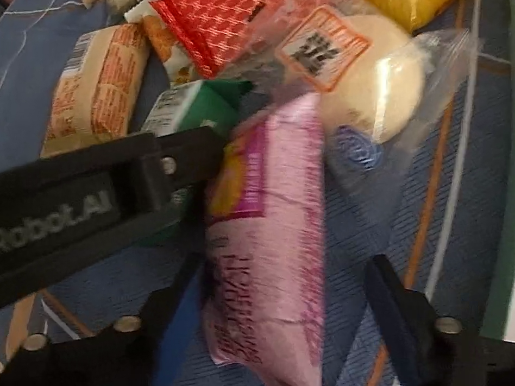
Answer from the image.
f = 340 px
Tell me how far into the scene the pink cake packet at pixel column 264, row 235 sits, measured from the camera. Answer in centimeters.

9.5cm.

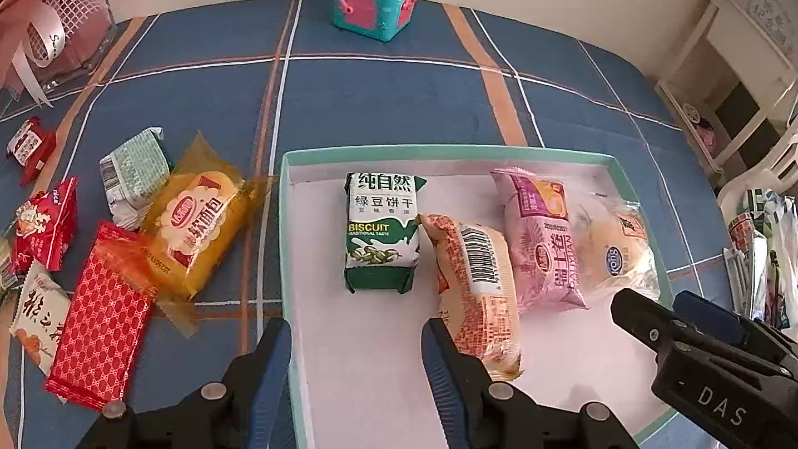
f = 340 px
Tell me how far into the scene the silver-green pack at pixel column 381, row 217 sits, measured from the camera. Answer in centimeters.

19.2cm.

